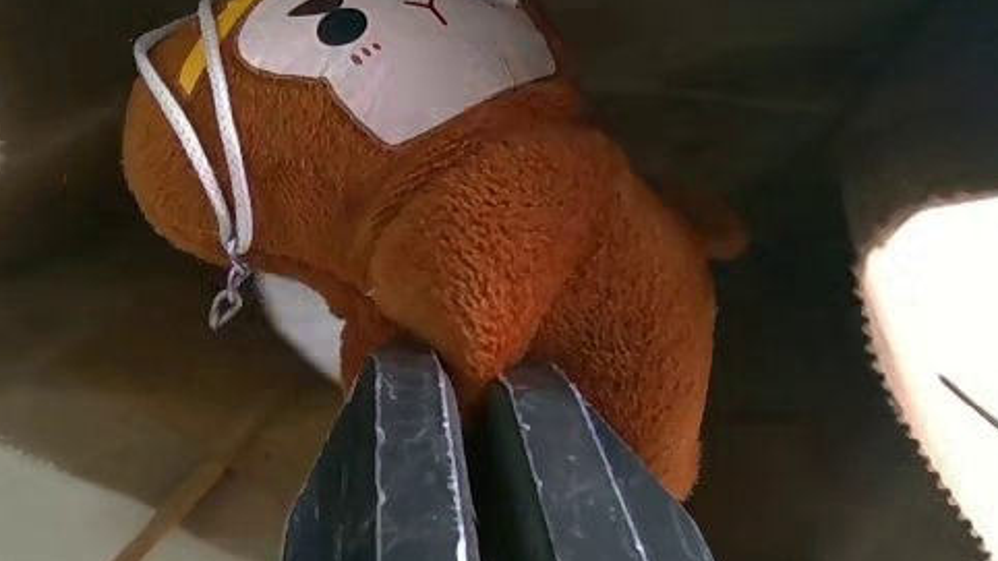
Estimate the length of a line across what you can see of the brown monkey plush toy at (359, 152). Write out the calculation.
Actual size ≈ 9.4 cm
Opposite edges: (141, 76), (709, 275)
Apparent size = sqrt((709 - 141)^2 + (275 - 76)^2) = 602 px
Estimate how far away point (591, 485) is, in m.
0.067
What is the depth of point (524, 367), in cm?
9.1
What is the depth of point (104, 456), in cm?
17.5
